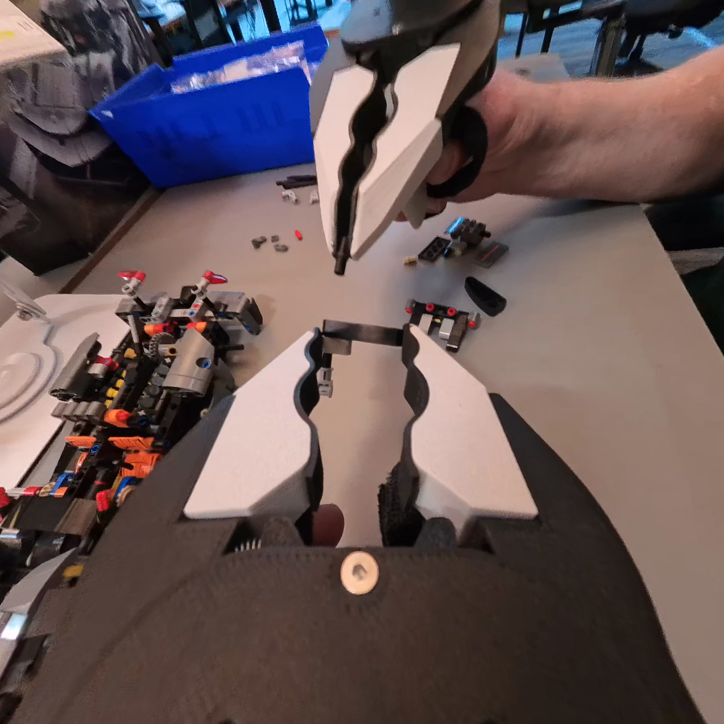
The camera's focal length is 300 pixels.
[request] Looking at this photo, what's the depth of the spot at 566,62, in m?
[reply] Looks like 2.18 metres.
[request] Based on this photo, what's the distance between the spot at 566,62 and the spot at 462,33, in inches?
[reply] approx 126 inches
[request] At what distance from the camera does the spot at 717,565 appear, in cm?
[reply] Estimated at 14 centimetres.
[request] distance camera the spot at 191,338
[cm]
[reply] That's 21 centimetres.
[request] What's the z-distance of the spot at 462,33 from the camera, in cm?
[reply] It's about 13 centimetres away.
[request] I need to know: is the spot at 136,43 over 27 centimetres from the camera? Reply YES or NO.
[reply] YES
